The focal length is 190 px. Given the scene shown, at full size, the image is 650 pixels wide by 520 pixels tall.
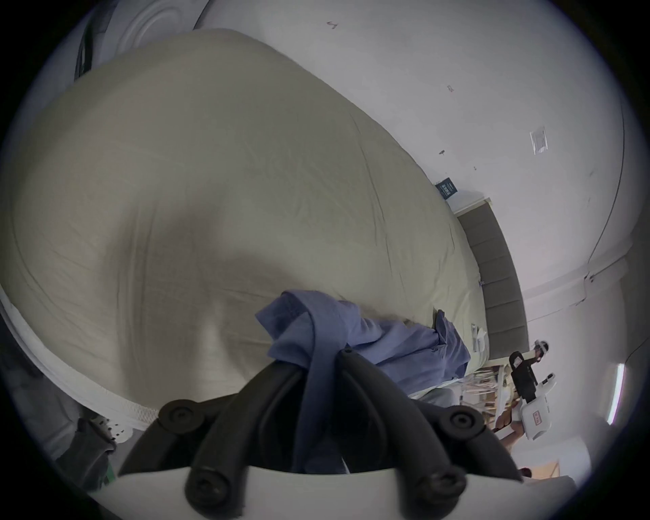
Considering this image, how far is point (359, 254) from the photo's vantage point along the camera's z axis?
32.8 cm

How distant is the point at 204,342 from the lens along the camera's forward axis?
0.15 metres

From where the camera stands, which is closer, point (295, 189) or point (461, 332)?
point (295, 189)

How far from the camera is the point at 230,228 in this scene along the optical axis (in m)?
0.20

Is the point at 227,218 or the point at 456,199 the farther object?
the point at 456,199

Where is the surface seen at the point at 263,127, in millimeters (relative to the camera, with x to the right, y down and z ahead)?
(-112, -242, 284)

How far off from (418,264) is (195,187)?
0.51 m

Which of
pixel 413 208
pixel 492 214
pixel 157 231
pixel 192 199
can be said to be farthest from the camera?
pixel 492 214

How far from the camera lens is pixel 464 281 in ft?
2.57

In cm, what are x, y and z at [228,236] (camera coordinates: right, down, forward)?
(-10.9, -2.7, 19.9)

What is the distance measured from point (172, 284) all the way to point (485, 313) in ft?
4.53

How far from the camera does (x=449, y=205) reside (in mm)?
1299

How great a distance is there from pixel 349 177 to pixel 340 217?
12.9 cm

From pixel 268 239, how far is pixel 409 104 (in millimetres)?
1074

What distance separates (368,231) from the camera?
1.214 feet

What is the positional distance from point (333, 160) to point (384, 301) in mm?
309

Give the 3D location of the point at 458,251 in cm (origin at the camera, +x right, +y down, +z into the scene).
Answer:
(70.3, -5.2, 86.4)

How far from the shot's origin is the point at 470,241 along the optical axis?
113.9 centimetres

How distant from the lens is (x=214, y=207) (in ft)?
0.64

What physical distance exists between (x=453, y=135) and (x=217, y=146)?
1249mm

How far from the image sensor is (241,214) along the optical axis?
0.709 feet

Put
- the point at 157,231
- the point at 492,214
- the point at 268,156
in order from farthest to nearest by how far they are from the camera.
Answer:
the point at 492,214 > the point at 268,156 > the point at 157,231

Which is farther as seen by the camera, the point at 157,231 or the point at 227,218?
the point at 227,218
